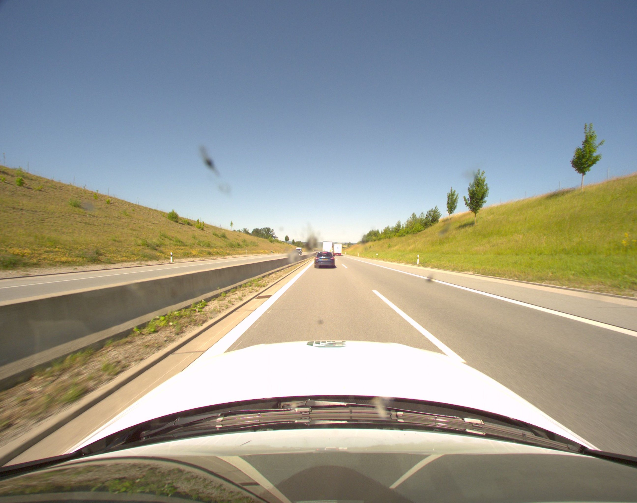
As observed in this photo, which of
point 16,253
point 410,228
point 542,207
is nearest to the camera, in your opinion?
point 16,253

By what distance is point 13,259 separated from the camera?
14.4 metres

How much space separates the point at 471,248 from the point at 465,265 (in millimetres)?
6094

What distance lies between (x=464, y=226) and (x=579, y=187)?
12154 mm

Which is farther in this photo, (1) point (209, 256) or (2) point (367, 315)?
(1) point (209, 256)

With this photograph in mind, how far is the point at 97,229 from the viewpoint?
83.8 ft

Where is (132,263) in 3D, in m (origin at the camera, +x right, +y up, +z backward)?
(-17.34, -1.21, -21.66)

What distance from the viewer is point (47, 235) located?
18781mm

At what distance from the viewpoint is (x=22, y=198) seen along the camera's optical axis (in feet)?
78.8

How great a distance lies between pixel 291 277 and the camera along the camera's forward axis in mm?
13711

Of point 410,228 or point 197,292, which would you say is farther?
point 410,228

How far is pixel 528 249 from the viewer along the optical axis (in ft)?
52.6

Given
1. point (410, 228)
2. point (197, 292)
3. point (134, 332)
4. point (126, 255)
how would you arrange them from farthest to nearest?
point (410, 228)
point (126, 255)
point (197, 292)
point (134, 332)

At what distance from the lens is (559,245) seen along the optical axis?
14072 mm

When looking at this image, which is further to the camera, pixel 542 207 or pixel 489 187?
pixel 489 187

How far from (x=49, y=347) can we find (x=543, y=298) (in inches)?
442

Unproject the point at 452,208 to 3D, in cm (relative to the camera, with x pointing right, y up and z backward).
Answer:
(2602, 830, -4772)

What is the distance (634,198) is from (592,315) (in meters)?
18.6

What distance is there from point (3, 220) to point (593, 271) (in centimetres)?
3727

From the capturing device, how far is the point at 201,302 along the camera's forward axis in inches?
247

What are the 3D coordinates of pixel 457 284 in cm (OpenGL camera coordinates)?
(601, -151, -1066)

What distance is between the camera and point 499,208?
116 ft

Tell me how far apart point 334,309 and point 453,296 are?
13.9ft
